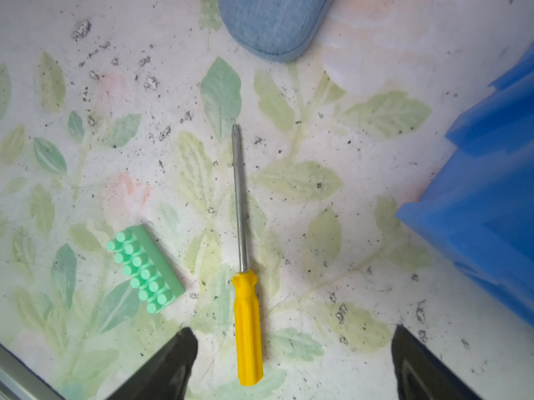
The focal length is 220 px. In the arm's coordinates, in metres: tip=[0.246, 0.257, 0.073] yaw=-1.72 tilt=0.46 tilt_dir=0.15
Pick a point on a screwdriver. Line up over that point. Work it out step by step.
Screwdriver: at (244, 281)
Where the gripper would land: (303, 283)
Offset right in the picture ≈ -0.038 m
Offset up in the picture ≈ 0.004 m
Picture right, in the arm's axes = (cos(yaw), sin(yaw)) = (cos(-1.72), sin(-1.72)) = (-0.149, -0.989)
Picture up, in the arm's axes = (-sin(yaw), cos(yaw)) = (0.989, -0.149)
Move = offset right × picture right + offset up × picture up = -0.038 × (-0.149, -0.989) + 0.004 × (0.989, -0.149) = (0.010, 0.037) m
Goal = tip + move = (0.246, 0.257) + (0.010, 0.037) = (0.256, 0.294) m
Distance to move = √(0.010² + 0.037²) = 0.038 m
Already lined up (within 0.02 m)? 0.038 ≥ 0.02, so no
